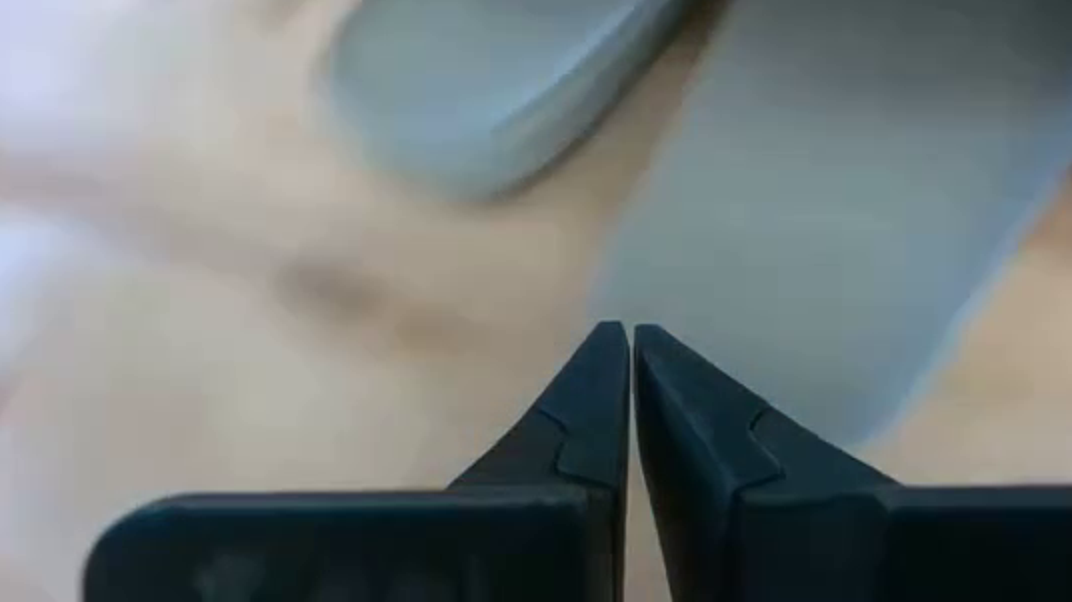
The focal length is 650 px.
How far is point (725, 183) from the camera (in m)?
0.157
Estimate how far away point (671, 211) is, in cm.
16.0
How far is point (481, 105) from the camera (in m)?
0.177
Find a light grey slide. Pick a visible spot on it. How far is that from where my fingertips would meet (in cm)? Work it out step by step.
Where the fingertips would meet: pixel (646, 348), depth ≈ 10.9 cm
Light grey slide: pixel (949, 13), depth ≈ 15.8 cm
Forward = object depth − fingertip depth = 15.8 − 10.9 = 4.9 cm
Right of the fingertips ≈ 7.9 cm
Down from the fingertips ≈ -7.3 cm
Total distance = √(forward² + right² + down²) = √(4.9² + 7.9² + (-7.3)²) = 11.8 cm
